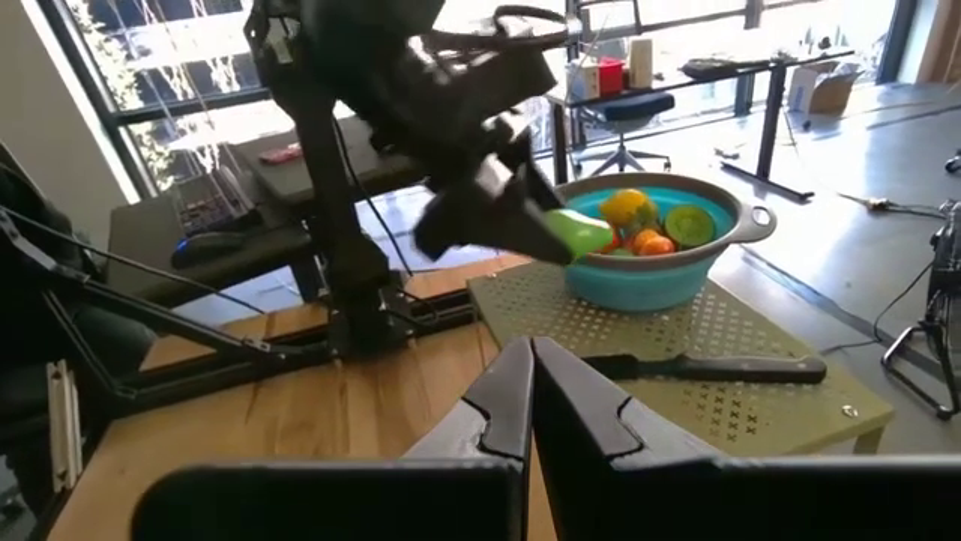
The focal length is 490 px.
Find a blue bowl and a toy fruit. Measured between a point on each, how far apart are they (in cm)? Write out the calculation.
Blue bowl: pixel (628, 284), depth ≈ 42.0 cm
Toy fruit: pixel (688, 224), depth ≈ 48.2 cm
Gap in the image plane ≈ 9.7 cm
Depth gap = 48.2 − 42.0 = 6.2 cm
Distance = √(gap in the image plane² + depth gap²) = √(9.7² + 6.2²) = 11.5 cm
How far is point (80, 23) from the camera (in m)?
2.911
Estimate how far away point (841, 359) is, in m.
1.704
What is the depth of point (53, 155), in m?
2.840
